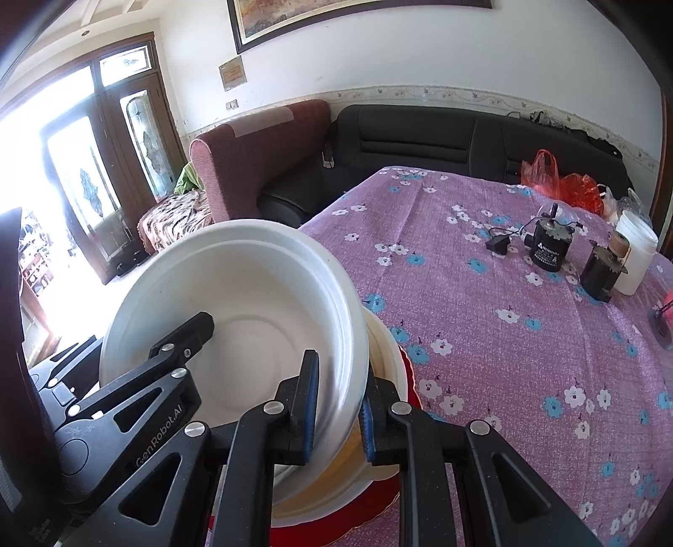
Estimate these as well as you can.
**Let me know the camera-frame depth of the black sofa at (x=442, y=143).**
110.1 centimeters

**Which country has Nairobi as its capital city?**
Nairobi is the capital of Kenya.

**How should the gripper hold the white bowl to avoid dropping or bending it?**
Firmly but gently, by the rim.

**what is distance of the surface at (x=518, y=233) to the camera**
32.9 centimeters

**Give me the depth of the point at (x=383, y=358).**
14.1 centimeters

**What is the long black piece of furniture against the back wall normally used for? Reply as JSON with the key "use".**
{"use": "sitting"}

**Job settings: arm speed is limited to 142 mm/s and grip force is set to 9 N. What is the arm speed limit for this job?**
The arm speed limit is 142 mm/s.

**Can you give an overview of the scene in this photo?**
A black gripper is holding a white bowl near a table covered with a patterned cloth. Small dark devices, a white container and red plastic bags sit on the far side of the table. Behind it are sofa seating, a pale wall with a framed picture, and a bright open doorway on the left.

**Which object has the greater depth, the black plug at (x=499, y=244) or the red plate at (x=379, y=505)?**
the black plug

